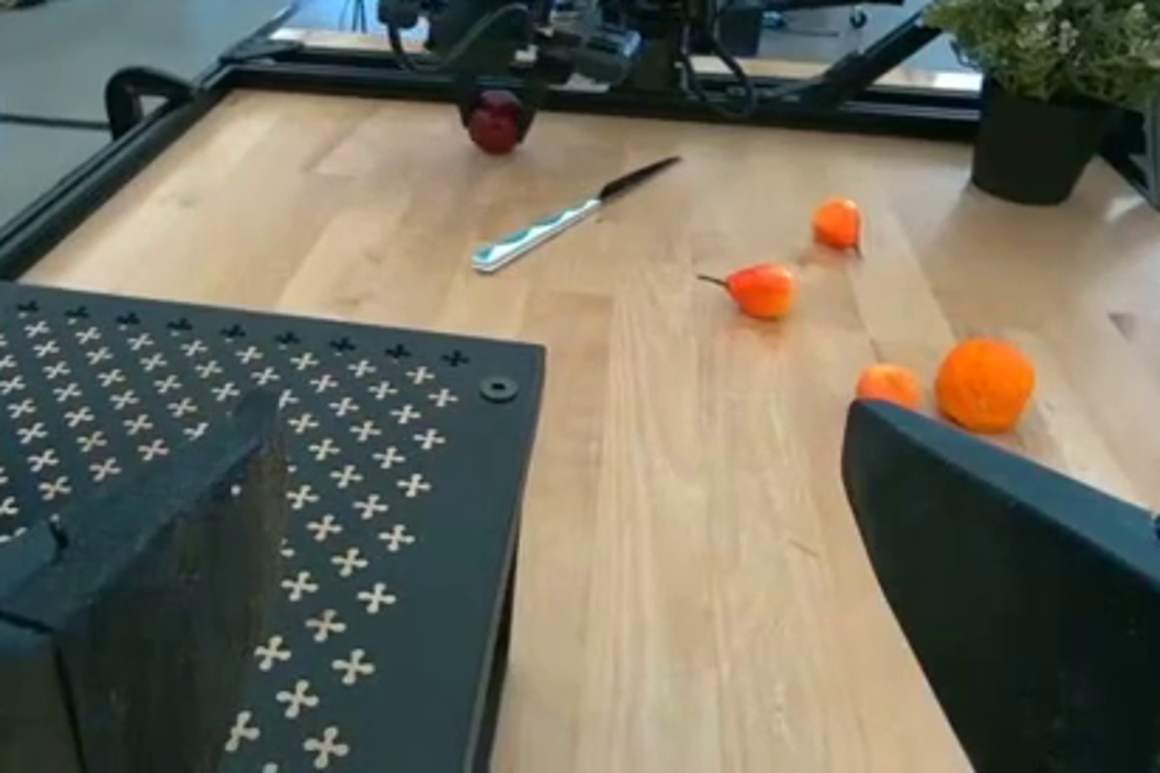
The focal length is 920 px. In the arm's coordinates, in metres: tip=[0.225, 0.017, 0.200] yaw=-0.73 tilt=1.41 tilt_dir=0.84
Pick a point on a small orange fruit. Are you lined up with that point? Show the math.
Small orange fruit: pixel (983, 379)
Spot straight below the gripper: below the picture
Offset right in the picture ≈ 0.225 m
Offset up in the picture ≈ 0.255 m
Picture right, in the arm's axes = (cos(yaw), sin(yaw)) = (cos(-0.73), sin(-0.73)) = (0.745, -0.667)
Picture up, in the arm's axes = (-sin(yaw), cos(yaw)) = (0.667, 0.745)
Move = offset right * picture right + offset up * picture up = 0.225 * (0.745, -0.667) + 0.255 * (0.667, 0.745) = (0.338, 0.040) m
Goal = tip + move = (0.225, 0.017) + (0.338, 0.040) = (0.563, 0.057) m
Length of the move = sqrt(0.338^2 + 0.040^2) = 0.340 m
Lined up (within 0.02 m)? 0.340 >= 0.02, so no
